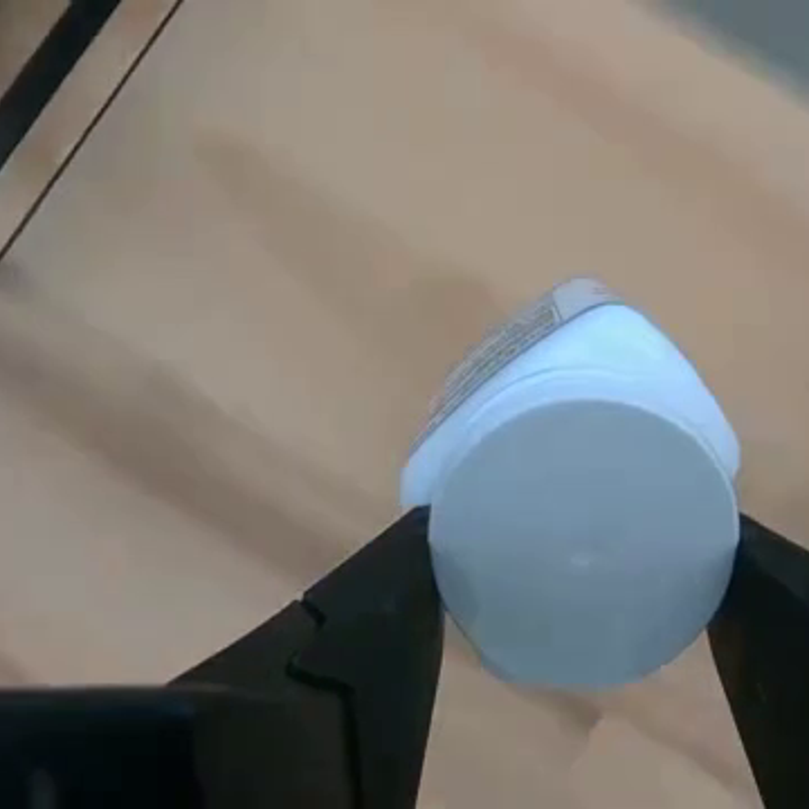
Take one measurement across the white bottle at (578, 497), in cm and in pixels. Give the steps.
True size ≈ 4.5 cm
Edge pixels: (442, 594), (715, 401)
Apparent size = √((715 − 442)² + (594 − 401)²) = 334 px
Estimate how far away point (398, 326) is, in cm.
24.1
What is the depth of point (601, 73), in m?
0.254
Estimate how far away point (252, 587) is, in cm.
37.8
